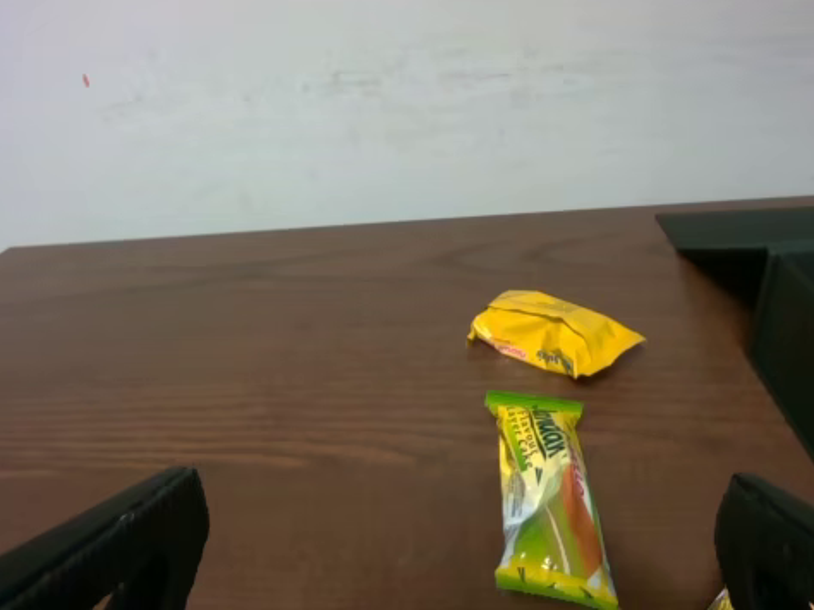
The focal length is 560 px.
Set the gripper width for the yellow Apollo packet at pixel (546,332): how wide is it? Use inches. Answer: Approximately 1.9 in.
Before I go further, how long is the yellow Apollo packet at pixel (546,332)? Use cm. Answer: Approximately 9.6 cm.
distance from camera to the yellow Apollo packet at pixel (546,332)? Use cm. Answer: Approximately 37.8 cm.
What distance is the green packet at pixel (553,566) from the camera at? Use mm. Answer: Approximately 239 mm.
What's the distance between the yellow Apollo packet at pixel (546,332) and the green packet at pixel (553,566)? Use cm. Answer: Approximately 16.8 cm.
